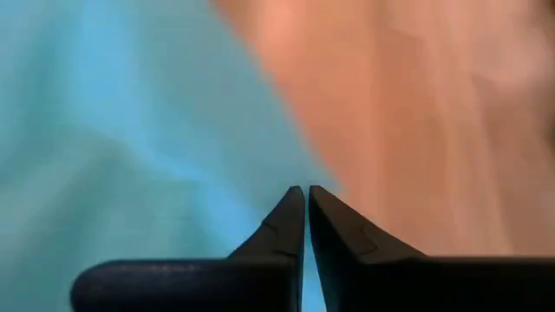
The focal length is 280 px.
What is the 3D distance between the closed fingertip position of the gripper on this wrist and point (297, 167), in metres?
0.058

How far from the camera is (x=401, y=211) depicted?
0.582ft

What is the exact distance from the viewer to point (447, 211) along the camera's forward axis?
0.186 metres

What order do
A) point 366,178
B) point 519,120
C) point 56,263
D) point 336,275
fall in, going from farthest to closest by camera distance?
point 519,120, point 366,178, point 56,263, point 336,275

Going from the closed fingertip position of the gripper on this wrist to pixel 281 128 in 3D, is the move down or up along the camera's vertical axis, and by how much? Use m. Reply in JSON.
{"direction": "up", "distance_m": 0.035}

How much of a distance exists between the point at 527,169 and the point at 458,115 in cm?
6.8

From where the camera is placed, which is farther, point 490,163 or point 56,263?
point 490,163

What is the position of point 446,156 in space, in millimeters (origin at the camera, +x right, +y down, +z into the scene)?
(122, 0, 203)

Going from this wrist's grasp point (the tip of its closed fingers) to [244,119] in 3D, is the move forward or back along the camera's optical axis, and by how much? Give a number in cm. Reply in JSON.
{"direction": "forward", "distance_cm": 5.8}

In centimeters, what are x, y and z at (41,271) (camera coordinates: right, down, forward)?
(-9.8, 4.8, 11.6)

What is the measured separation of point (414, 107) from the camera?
0.698 ft

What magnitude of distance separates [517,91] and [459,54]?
0.062 meters

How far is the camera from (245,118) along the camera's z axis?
0.168m

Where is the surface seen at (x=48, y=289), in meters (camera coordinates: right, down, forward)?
(-0.094, 0.055, 0.115)

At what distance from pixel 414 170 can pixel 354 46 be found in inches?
4.15

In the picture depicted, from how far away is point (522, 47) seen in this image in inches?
10.90

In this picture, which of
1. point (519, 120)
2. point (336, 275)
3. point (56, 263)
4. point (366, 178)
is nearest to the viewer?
point (336, 275)

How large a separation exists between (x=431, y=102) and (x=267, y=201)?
157mm

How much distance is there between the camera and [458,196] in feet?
0.632

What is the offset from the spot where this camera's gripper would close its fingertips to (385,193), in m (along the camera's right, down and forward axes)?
(0.058, 0.005, 0.070)

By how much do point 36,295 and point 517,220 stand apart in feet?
0.922

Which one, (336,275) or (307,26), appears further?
(307,26)

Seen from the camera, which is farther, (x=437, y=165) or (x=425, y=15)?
(x=425, y=15)

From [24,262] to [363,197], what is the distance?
17.0cm

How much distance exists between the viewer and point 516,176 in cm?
21.3

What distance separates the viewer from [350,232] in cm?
6.9

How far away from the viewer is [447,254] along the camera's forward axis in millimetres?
175
